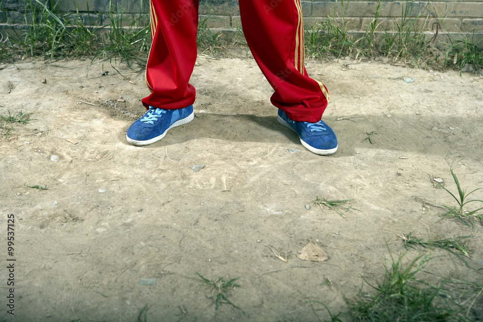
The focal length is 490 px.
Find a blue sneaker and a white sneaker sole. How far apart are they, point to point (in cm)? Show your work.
Blue sneaker: pixel (157, 124), depth ≈ 181.7 cm
White sneaker sole: pixel (162, 135), depth ≈ 184.4 cm
Gap in the image plane ≈ 4.1 cm
Depth gap = 184.4 − 181.7 = 2.7 cm
Total distance = √(gap in the image plane² + depth gap²) = √(4.1² + 2.7²) = 4.9 cm
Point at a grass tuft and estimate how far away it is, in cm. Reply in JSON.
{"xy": [441, 244], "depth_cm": 139.3}
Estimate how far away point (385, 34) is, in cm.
258.3
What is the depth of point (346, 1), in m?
2.579
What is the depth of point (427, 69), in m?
2.489
